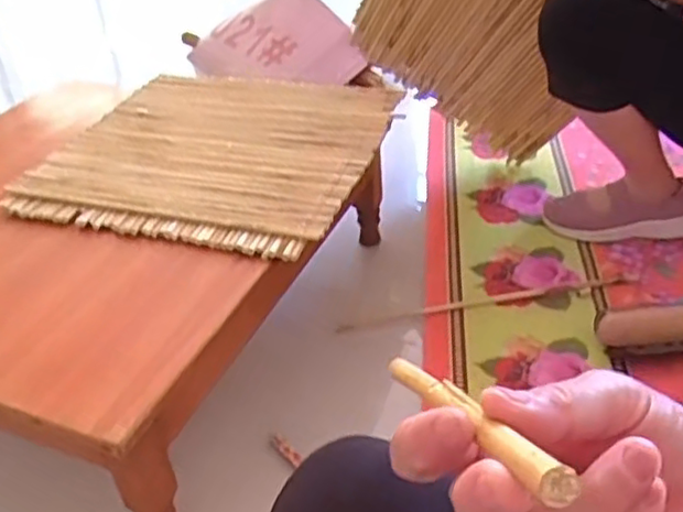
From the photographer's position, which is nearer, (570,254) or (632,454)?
(632,454)

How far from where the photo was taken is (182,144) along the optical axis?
1.115 metres

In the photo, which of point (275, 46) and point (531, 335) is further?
point (275, 46)

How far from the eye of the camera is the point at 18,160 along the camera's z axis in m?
1.087

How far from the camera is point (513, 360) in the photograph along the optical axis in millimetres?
1033

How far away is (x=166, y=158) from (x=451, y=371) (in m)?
0.532

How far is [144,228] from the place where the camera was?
956mm

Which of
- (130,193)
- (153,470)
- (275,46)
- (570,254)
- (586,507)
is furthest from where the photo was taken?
(275,46)

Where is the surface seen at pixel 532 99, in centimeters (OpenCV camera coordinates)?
(35.3, -28.9, 131.0)

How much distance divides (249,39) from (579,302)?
965mm

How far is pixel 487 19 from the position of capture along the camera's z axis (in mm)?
1232

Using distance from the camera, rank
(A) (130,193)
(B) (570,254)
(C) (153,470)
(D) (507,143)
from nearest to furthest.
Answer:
(C) (153,470) < (A) (130,193) < (B) (570,254) < (D) (507,143)

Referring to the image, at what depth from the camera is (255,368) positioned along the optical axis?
1.199m

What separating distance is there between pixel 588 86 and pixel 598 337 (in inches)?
14.25

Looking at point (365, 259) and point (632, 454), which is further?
point (365, 259)

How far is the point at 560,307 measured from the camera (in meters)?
1.105

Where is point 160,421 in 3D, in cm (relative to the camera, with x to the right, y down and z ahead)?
(-18.5, 16.9, 74.2)

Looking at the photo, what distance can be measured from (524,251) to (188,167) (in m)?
0.577

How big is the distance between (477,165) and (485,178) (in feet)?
0.109

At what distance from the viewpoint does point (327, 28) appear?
5.208ft

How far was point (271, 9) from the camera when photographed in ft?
5.293

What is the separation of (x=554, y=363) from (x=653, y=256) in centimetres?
31.3

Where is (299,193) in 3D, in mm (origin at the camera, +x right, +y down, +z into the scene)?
(-58, -86, 978)
